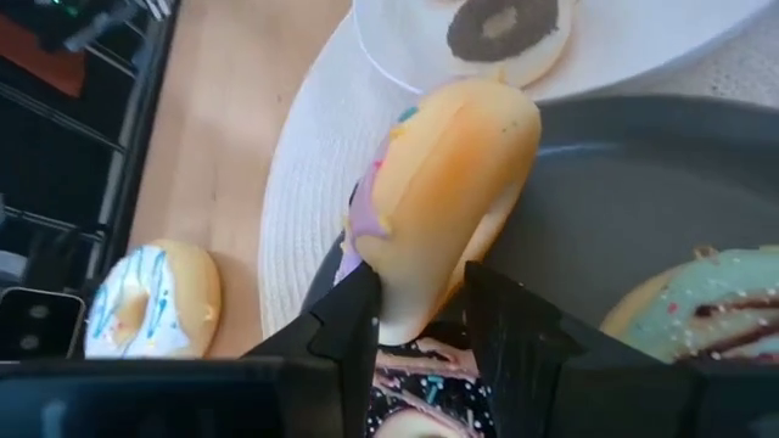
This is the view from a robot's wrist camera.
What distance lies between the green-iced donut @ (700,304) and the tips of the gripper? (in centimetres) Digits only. 6.3
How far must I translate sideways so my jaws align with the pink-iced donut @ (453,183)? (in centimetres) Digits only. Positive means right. 0.4
